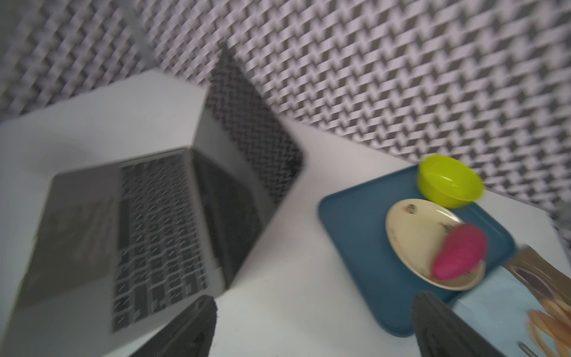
Question: Which is at less depth: point x=177, y=77 or point x=100, y=123? Return JSON.
Answer: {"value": "point x=100, y=123"}

Question: the camera and point x=392, y=160 less than 80 cm apart? Return JSON.
Answer: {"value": true}

Question: For the log: distance between point x=392, y=160 and point x=100, y=123 in cm? Return JSON.
Answer: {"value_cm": 71.0}

Question: I want to know how far point x=329, y=61 is from the camera. (Unit: cm) Return JSON.
Answer: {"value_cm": 45.0}

Question: Find the distance between point x=490, y=140 and the camera. (Unit: cm) Return JSON.
Answer: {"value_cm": 41.1}

